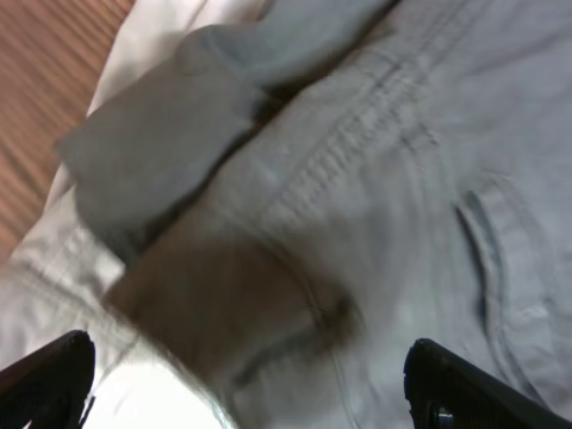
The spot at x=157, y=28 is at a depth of 174 millimeters.
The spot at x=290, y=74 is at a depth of 157 millimeters.
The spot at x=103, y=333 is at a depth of 152 millimeters.
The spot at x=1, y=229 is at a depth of 175 millimeters.
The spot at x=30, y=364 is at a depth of 69 millimeters.
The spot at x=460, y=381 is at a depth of 75 millimeters.
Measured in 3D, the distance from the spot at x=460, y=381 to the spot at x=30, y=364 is 81 millimeters.
